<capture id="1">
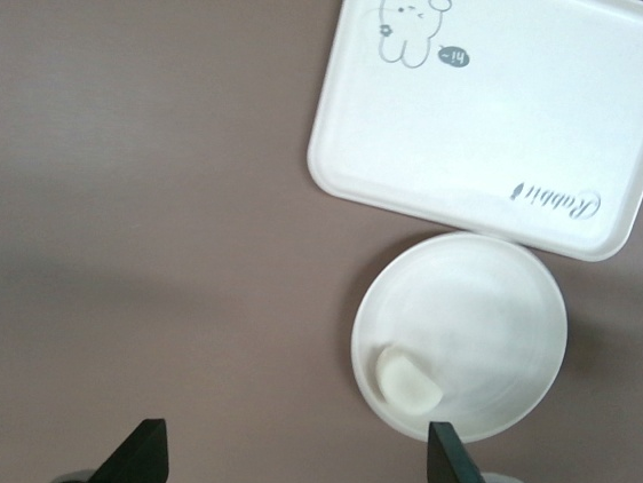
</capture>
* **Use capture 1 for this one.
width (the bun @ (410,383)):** 4.5 cm
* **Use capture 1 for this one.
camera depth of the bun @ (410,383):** 42.4 cm
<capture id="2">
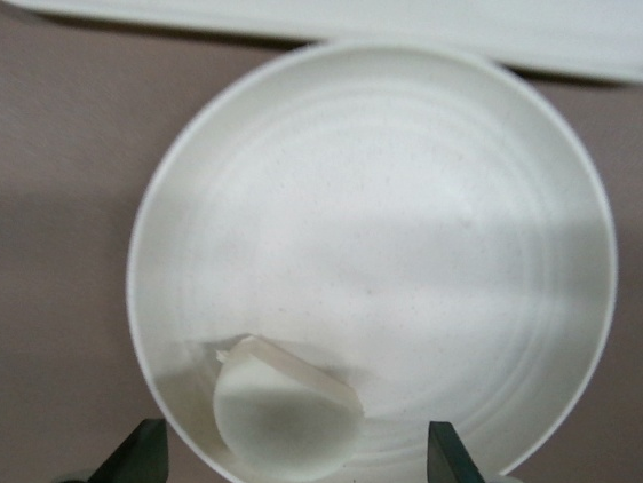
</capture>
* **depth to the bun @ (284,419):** 18.9 cm
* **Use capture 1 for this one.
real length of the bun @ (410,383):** 7.3 cm
